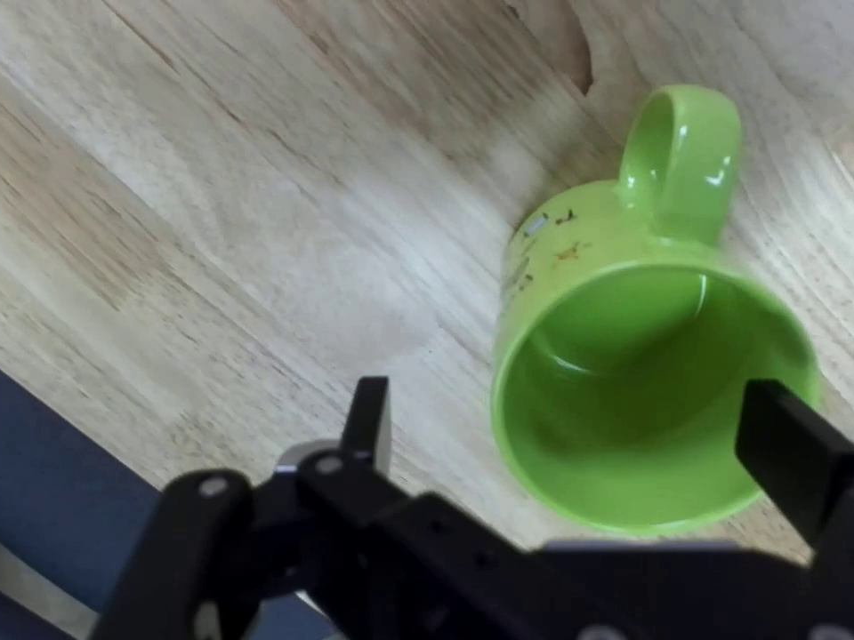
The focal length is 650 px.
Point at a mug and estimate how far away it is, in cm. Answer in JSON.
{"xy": [639, 332], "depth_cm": 25.7}
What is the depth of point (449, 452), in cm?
30.2
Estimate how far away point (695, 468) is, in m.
0.201
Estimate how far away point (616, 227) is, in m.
0.182
